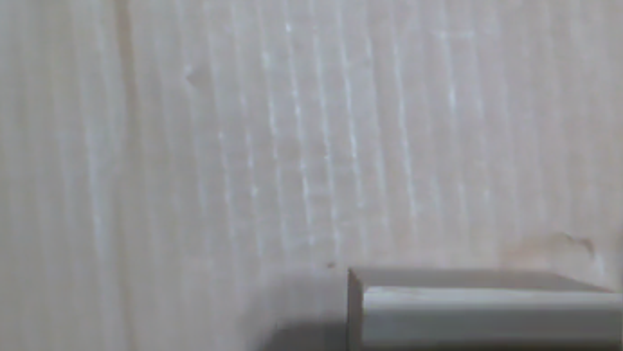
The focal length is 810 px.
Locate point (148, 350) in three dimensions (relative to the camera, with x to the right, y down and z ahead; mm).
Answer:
(-49, 53, 245)

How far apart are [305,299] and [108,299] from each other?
59 mm

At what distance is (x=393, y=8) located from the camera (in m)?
0.251

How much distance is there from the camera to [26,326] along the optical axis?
0.244 m

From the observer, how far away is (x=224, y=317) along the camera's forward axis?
0.805 feet

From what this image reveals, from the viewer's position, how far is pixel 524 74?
0.821 feet

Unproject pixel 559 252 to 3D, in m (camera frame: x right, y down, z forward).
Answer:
(0.076, 0.024, 0.248)

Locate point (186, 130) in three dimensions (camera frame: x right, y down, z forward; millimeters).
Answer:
(-38, -14, 248)

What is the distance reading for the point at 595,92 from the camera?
0.820 feet

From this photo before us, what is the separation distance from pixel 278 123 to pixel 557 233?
0.092 m

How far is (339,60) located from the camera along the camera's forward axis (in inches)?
9.84

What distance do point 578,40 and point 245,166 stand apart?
0.358ft

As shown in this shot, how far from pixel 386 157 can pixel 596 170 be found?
0.213ft

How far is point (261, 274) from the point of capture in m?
0.246

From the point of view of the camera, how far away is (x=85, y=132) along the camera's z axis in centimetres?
24.7

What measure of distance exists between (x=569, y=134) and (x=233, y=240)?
108 millimetres

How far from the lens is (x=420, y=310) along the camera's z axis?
0.569ft
